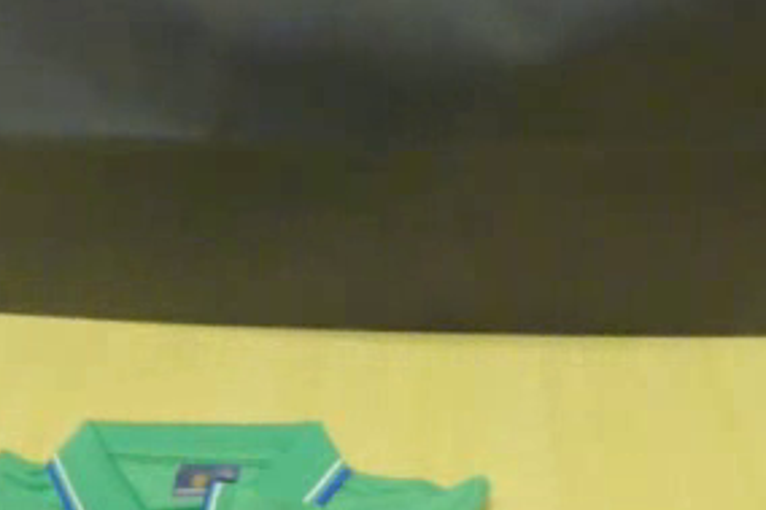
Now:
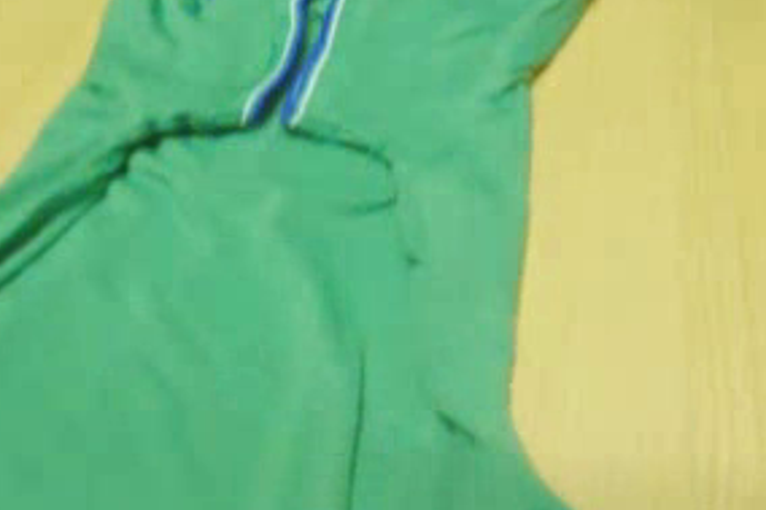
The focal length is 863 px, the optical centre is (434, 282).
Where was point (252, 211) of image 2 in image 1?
out of view
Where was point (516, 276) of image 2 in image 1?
out of view
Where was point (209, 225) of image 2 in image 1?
out of view
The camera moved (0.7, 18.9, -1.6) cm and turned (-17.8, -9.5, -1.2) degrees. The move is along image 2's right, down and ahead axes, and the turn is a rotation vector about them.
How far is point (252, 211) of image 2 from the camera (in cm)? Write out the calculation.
Same point in image 1: out of view, so can't triangulate
Depth ≈ 36.2 cm
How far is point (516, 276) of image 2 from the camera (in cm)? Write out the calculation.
Same point in image 1: out of view, so can't triangulate
Depth ≈ 33.5 cm
